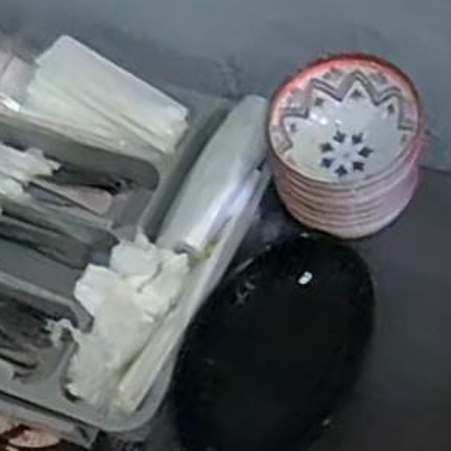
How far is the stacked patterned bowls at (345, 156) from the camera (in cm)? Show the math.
Edges: (345, 52), (345, 238)
Real span ≈ 15.4 cm
Span in pixels = 238 - 52 = 186 px
Focal length ≈ 860 px
Distance = focal length * real span / span in pixels = 860 * 15.4 / 186 = 71.2 cm
